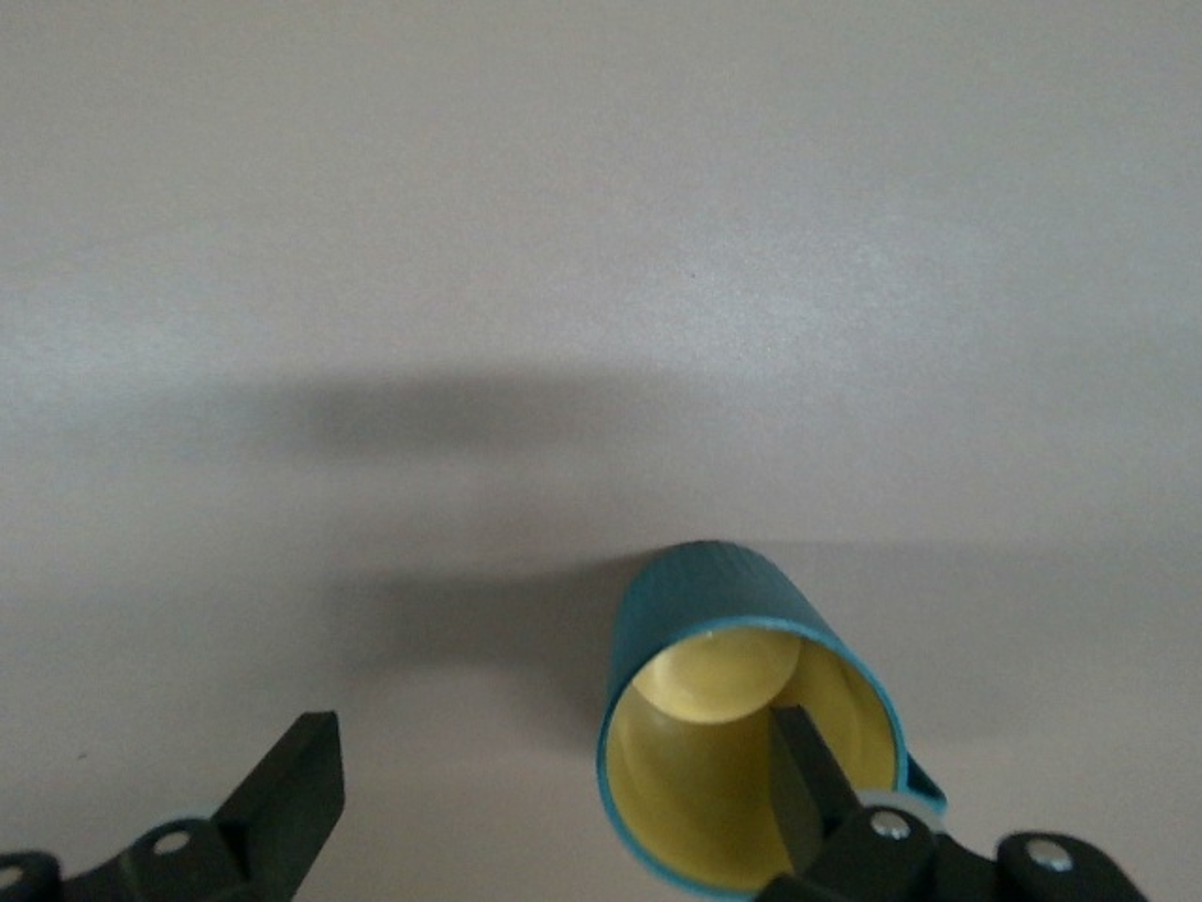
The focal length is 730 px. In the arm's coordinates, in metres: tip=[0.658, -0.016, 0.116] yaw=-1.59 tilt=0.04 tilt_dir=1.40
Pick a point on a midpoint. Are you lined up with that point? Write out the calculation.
Midpoint: at (553, 750)
Going straight down, the gripper lands at: (587, 578)
Offset right in the image ≈ -0.015 m
Offset up in the image ≈ -0.070 m
Image right, in the arm's axes = (cos(yaw), sin(yaw)) = (cos(-1.59), sin(-1.59)) = (-0.019, -1.000)
Image up, in the arm's axes = (-sin(yaw), cos(yaw)) = (1.000, -0.019)
Move = offset right × image right + offset up × image up = -0.015 × (-0.019, -1.000) + (-0.070) × (1.000, -0.019) = (-0.070, 0.016) m
New position = tip + move = (0.658, -0.016) + (-0.070, 0.016) = (0.588, 0.000) m
Distance to move = √((-0.070)² + 0.016²) = 0.072 m
Lined up (within 0.02 m)? 0.072 ≥ 0.02, so no
